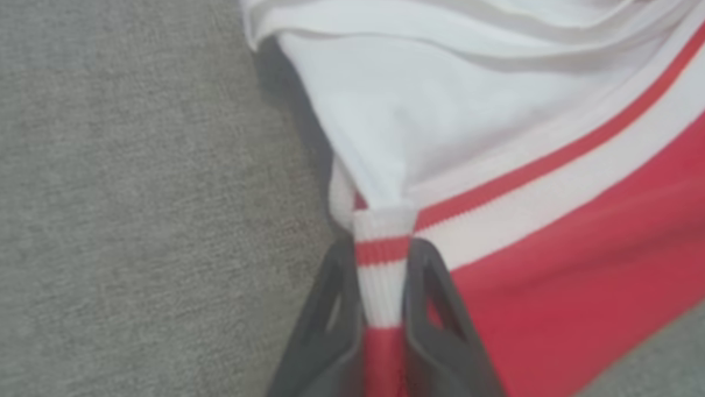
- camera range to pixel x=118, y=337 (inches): 4.7
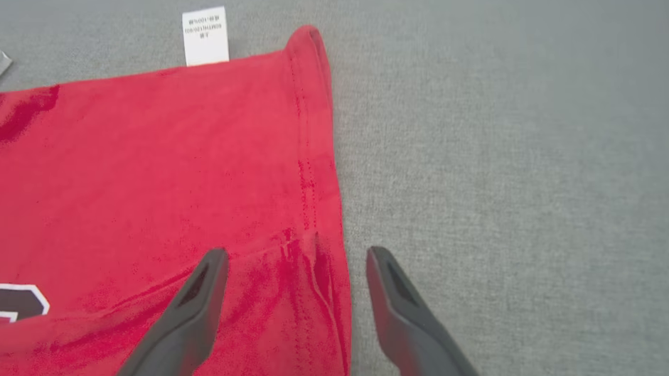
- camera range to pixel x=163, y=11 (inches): 10.5
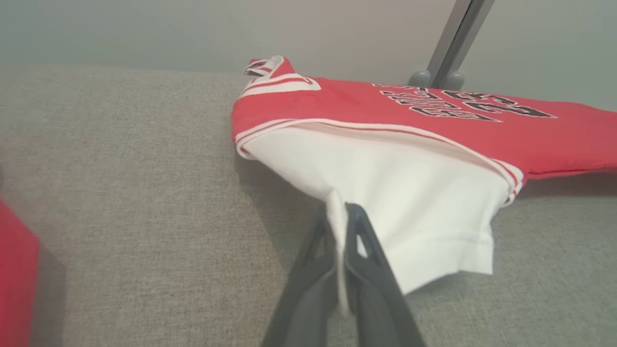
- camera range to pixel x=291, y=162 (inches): 5.7
